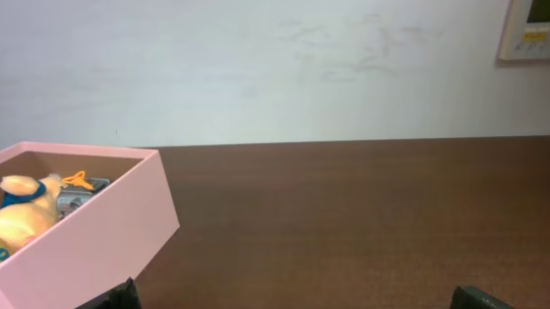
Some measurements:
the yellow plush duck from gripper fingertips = 364mm
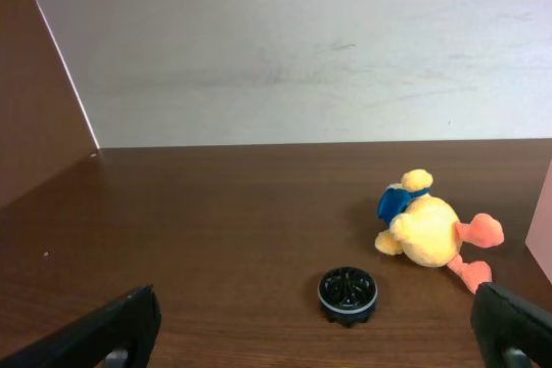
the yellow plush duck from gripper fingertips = 233mm
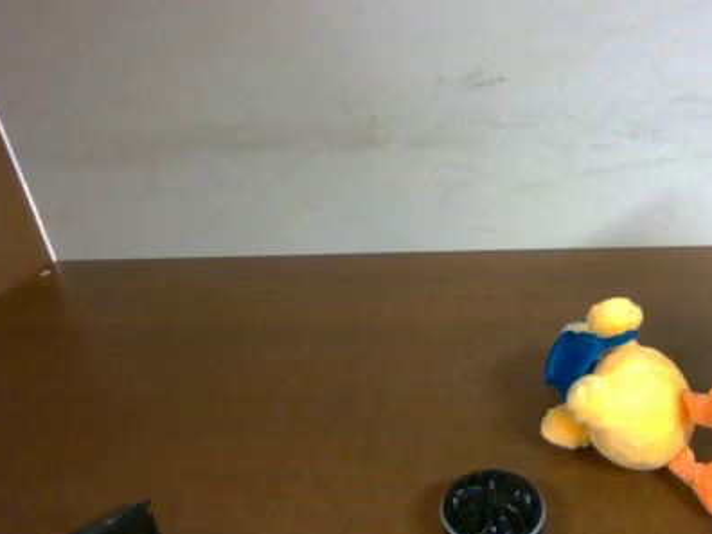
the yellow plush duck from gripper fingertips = 233mm
